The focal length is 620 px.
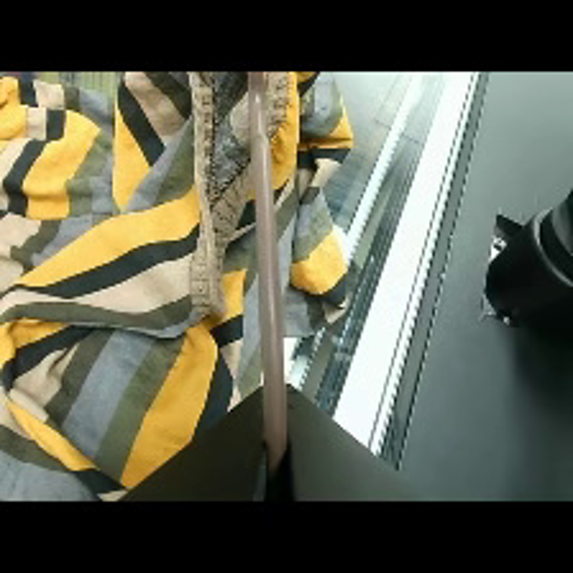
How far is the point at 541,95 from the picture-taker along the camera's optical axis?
0.857 metres

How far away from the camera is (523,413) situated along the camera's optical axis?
19.33 inches

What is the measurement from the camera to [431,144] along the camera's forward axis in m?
0.693

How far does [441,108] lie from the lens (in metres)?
0.749

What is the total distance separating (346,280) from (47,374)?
0.261m

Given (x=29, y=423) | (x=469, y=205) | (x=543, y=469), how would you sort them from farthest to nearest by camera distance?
(x=469, y=205) > (x=543, y=469) > (x=29, y=423)

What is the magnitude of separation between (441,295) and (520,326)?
0.079 metres

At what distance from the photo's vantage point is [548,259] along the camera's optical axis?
52.0 centimetres

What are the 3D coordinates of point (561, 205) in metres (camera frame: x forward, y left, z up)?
(0.529, -0.253, 0.080)

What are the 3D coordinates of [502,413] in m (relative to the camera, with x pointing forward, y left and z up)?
(0.484, -0.186, -0.091)

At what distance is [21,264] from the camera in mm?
419

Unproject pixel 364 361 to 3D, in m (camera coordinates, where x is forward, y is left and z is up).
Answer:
(0.473, -0.075, -0.049)

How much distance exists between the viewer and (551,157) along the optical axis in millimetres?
761

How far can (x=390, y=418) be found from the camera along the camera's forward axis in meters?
0.448

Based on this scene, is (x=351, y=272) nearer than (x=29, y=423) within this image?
No

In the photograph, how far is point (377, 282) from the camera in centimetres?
53.1

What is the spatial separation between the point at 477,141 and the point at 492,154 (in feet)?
0.078

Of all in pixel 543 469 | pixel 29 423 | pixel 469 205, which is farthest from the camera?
pixel 469 205

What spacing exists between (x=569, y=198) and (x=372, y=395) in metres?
0.248

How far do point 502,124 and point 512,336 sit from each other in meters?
0.353

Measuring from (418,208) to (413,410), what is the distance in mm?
236

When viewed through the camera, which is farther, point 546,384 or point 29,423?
point 546,384

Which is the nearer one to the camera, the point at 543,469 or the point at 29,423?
the point at 29,423
